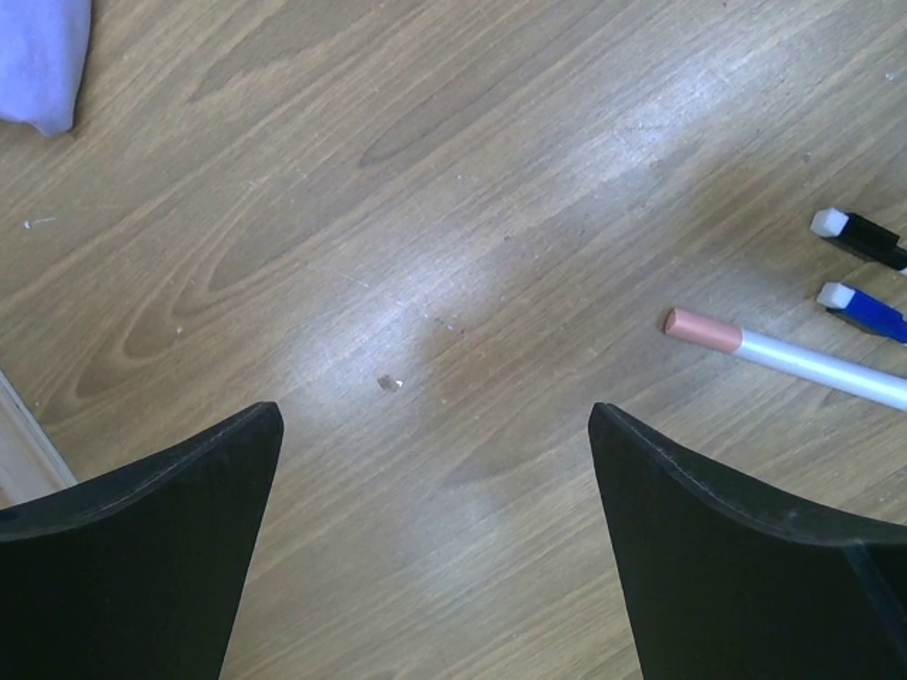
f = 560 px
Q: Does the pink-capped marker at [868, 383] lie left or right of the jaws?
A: Right.
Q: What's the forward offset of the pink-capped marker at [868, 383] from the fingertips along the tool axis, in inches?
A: 2.4 in.
